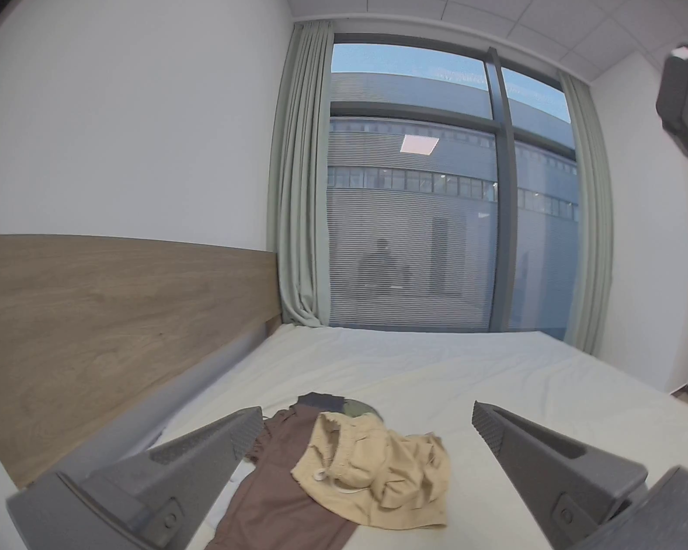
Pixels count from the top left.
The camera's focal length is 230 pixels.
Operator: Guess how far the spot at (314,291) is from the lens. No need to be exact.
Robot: Close to 142 centimetres.
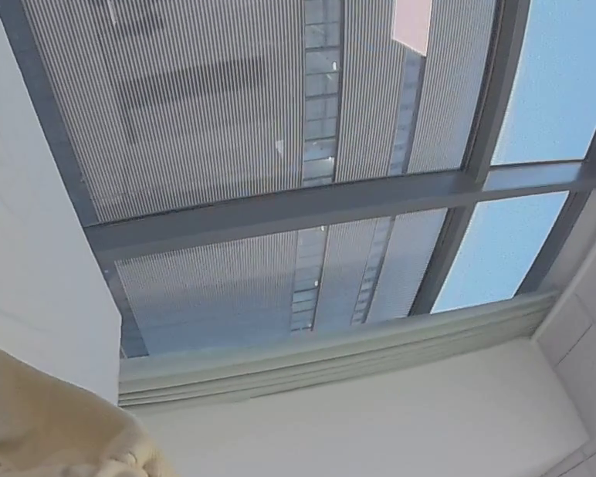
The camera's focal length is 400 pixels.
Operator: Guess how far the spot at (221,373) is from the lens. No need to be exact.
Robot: Close to 183 centimetres.
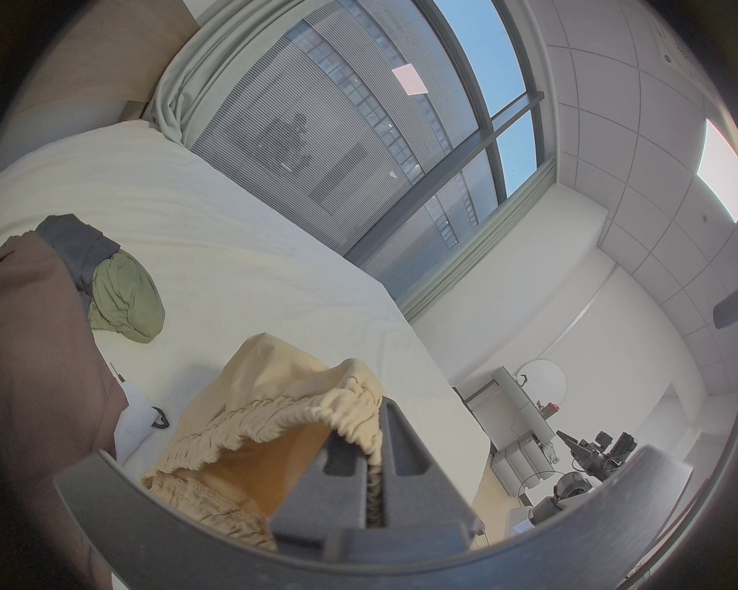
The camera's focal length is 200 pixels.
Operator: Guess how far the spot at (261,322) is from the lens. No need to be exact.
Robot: Close to 37 centimetres.
